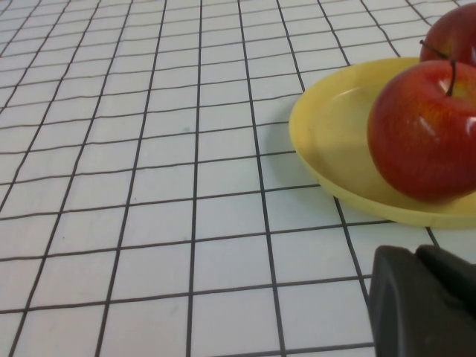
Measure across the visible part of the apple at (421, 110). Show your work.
Physical span: about 8.0 cm
Endpoints: (421, 62), (421, 201)
Span in pixels = 201 - 62 = 139 px
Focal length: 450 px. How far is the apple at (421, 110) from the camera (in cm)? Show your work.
Distance from the camera = focal length * physical span / span in pixels = 450 * 8.0 / 139 = 25.9 cm
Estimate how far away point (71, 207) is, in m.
0.324
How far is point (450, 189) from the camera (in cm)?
24.9
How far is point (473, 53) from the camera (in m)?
0.287
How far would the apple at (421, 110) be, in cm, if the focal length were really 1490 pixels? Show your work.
Distance from the camera = focal length * physical span / span in pixels = 1490 * 8.0 / 139 = 85.8 cm
